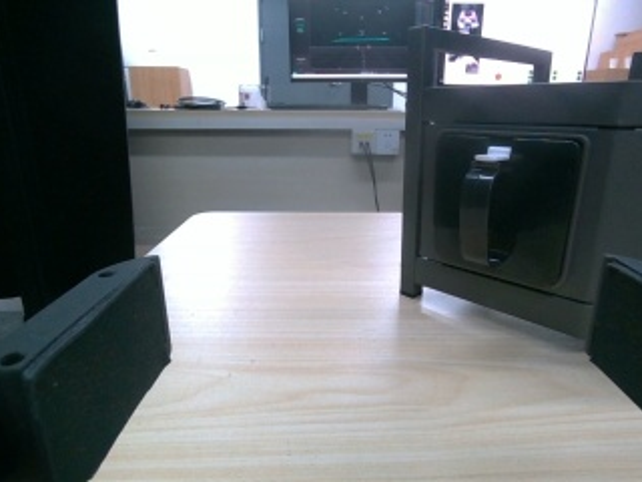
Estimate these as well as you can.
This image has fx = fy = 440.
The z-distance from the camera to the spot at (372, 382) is 0.2 m.
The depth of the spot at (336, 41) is 1.8 m.
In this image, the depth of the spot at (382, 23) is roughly 1.8 m.
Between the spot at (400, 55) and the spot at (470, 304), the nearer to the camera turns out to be the spot at (470, 304).
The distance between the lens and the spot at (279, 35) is 1.8 m.
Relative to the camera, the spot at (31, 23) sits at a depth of 1.2 m.
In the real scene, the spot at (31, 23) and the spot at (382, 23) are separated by 1.2 m, point to point.
